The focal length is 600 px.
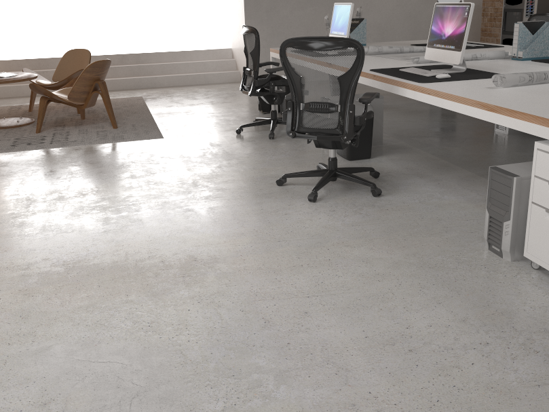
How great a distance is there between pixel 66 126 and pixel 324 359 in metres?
5.42

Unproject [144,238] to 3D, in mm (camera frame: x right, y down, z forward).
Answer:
(-762, 191, 3560)

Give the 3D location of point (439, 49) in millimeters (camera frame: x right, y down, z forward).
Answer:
(1205, -1141, 4338)

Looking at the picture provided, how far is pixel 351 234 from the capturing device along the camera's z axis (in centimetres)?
350

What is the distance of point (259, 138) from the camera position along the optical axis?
5987 mm

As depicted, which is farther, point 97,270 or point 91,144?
point 91,144

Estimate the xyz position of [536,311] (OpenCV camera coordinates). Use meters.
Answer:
(1.13, 0.46, 2.59)

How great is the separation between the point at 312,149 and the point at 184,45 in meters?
6.97

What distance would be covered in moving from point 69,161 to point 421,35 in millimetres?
6950

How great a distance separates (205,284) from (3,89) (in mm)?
7580

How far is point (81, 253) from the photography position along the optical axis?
338 centimetres

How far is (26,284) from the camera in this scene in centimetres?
304

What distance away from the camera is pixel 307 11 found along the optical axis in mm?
9520

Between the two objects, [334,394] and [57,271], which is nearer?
[334,394]

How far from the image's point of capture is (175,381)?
2.23 metres

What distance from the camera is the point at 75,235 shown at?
12.0ft

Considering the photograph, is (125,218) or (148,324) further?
(125,218)

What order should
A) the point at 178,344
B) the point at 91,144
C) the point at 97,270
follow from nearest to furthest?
the point at 178,344 → the point at 97,270 → the point at 91,144

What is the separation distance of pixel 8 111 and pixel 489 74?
6.30 m

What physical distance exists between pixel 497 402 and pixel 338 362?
22.8 inches

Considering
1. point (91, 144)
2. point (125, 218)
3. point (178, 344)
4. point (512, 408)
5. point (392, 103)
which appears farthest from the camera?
point (392, 103)

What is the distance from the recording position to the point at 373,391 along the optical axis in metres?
2.12

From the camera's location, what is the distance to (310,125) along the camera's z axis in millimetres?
4166
